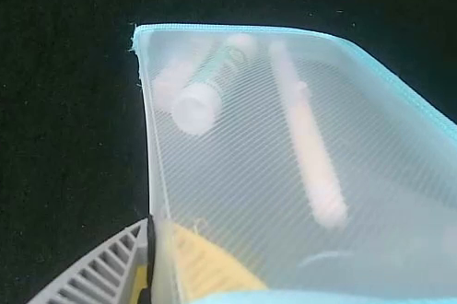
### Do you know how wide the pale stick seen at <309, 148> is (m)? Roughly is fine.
Approx. 0.02 m

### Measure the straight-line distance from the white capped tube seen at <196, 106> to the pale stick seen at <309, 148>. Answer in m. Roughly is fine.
Approx. 0.07 m

